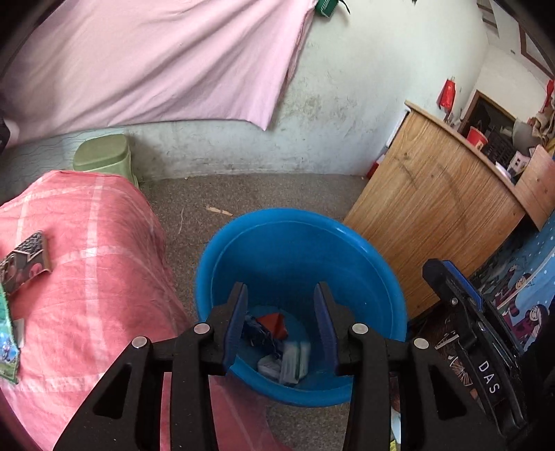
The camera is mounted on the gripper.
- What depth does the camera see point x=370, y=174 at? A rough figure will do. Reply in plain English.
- Looking through the camera, point x=370, y=174 is about 183 cm away.
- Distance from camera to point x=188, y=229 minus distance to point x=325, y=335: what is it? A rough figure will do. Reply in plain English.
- Measured from the camera, point x=188, y=229 sits behind point x=325, y=335 by 74 cm.
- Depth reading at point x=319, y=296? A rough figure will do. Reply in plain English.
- From where the picture was taken, point x=319, y=296 is about 10 cm away.
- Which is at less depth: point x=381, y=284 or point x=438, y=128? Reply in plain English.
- Comparing how far point x=381, y=284 and point x=438, y=128 are from the camera, the nearer is point x=381, y=284.
